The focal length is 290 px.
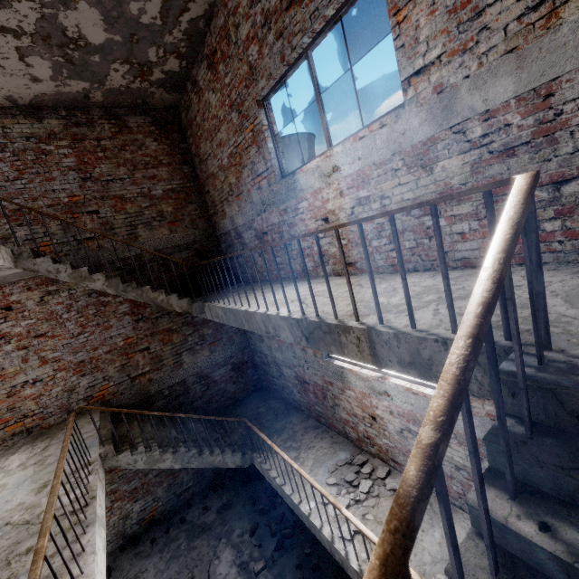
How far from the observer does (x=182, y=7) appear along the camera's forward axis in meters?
4.82

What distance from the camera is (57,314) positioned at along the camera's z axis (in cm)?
642

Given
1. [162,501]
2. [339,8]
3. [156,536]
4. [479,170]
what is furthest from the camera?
[162,501]

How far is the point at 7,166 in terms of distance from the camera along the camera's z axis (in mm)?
5984

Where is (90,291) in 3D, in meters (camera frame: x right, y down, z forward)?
(-4.63, 0.05, 6.75)

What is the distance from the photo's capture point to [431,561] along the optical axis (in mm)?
3617

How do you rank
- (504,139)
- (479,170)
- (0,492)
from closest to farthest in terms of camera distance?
(504,139)
(479,170)
(0,492)

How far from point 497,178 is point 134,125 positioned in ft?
26.3

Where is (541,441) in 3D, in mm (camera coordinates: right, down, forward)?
(985, 592, 1132)

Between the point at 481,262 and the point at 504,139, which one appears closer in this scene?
the point at 504,139

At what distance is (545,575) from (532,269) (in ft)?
3.50

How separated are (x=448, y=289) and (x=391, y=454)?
4464 mm

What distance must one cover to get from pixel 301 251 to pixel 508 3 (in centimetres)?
242

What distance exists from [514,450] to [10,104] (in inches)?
367

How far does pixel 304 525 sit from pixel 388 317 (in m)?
6.47

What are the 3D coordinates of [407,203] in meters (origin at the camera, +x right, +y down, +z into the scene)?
(1.35, -0.99, 3.32)

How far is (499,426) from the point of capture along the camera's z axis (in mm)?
1033

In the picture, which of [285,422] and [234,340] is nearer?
[285,422]

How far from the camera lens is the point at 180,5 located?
478 cm

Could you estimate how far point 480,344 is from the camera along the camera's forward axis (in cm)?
88

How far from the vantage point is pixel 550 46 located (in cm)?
207

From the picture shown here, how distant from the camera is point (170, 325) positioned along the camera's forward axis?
7.70m

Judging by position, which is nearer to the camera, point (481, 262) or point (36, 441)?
point (481, 262)
